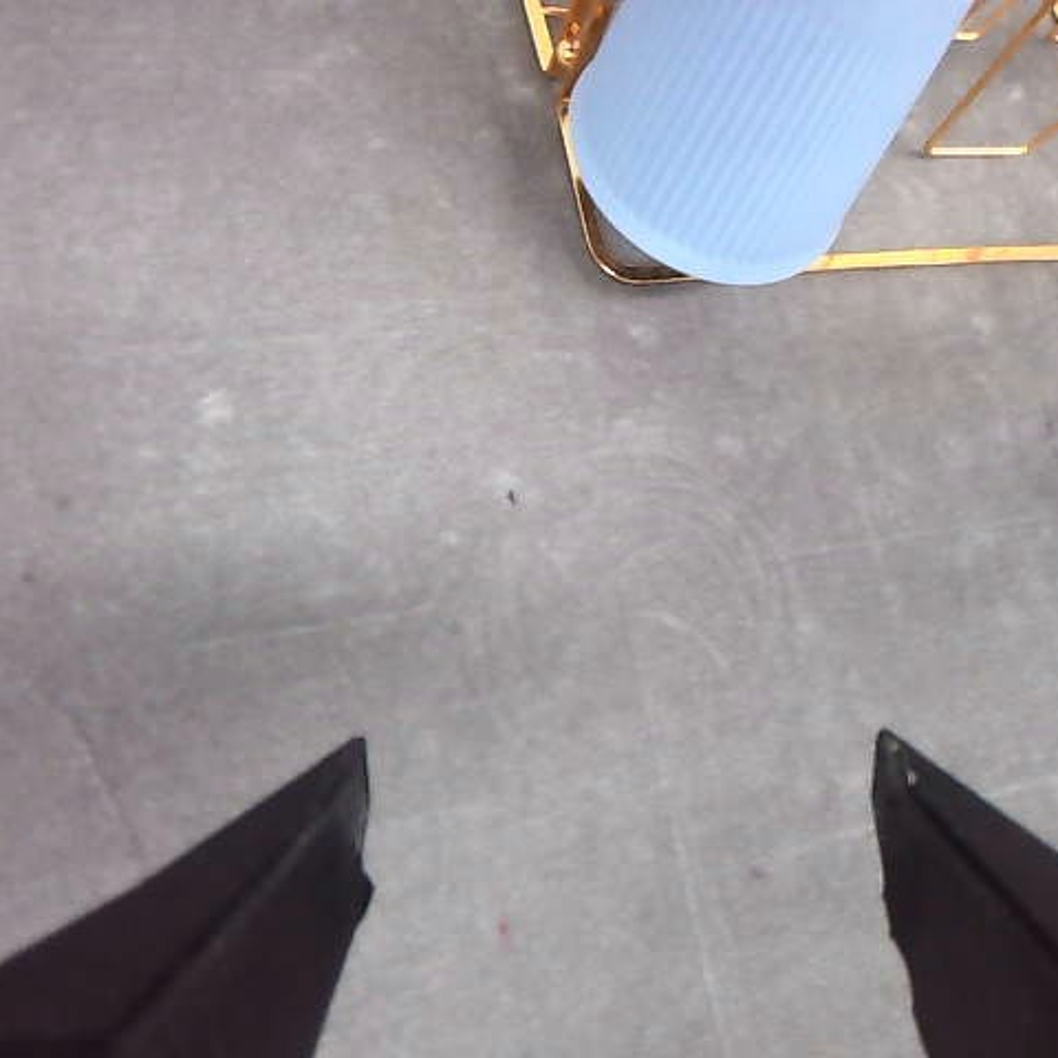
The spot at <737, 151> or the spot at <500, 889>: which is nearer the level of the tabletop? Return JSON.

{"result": "spot at <500, 889>"}

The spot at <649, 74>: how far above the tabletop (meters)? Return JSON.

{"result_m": 0.079}

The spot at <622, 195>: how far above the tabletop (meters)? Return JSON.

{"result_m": 0.050}

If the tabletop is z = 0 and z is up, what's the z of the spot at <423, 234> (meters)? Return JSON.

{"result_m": 0.000}

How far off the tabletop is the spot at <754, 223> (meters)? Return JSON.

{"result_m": 0.062}

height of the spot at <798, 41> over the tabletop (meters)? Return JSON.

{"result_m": 0.110}

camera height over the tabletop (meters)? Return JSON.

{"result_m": 0.265}

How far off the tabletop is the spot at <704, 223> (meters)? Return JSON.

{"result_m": 0.058}

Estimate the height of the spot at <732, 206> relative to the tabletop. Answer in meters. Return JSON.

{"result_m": 0.065}

